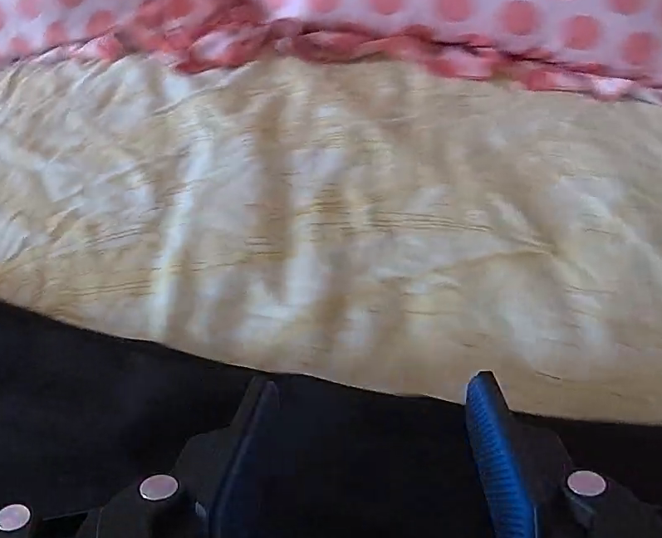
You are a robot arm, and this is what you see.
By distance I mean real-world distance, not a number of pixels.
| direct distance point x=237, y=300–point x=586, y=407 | 13 cm |
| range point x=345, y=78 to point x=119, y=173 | 15 cm |
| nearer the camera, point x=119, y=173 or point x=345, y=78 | point x=119, y=173 |
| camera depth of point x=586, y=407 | 15 cm |
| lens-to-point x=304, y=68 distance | 32 cm |
